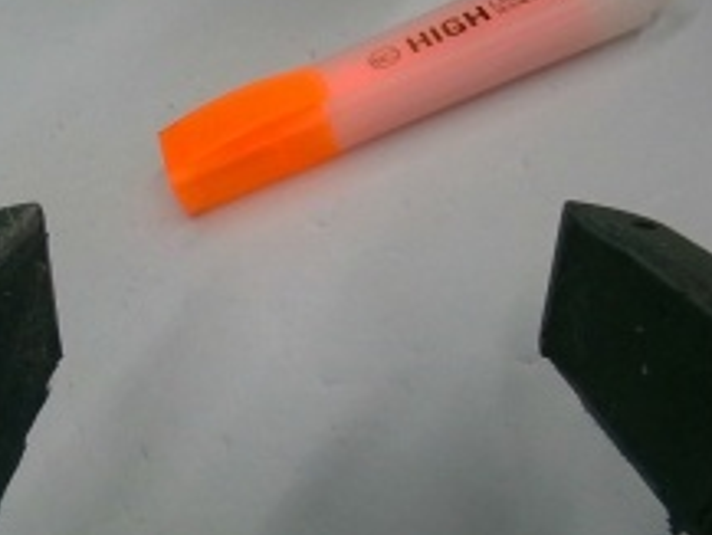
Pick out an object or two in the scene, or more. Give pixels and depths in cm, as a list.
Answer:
- orange highlighter (415, 64): 16.6 cm

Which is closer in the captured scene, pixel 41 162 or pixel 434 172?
pixel 434 172

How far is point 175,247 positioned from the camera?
0.166 metres

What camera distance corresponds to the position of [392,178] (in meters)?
0.164

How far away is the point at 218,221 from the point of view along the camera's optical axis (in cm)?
16.8

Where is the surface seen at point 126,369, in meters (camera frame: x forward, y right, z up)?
(0.148, -0.050, -0.022)

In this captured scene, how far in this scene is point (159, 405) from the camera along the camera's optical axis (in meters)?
0.141

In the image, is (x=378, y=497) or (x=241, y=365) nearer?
(x=378, y=497)

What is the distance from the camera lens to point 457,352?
0.135 m

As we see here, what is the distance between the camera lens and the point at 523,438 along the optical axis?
12.3 cm

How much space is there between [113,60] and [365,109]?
0.100 metres

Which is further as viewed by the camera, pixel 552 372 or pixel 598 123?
pixel 598 123

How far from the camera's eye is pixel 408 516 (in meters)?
0.119

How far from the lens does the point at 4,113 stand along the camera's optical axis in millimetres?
216

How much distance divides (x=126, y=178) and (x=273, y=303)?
0.064 meters

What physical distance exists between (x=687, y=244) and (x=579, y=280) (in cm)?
1.4

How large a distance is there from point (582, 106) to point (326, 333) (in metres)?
0.077

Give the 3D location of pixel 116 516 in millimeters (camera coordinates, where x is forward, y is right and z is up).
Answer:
(128, -45, -47)
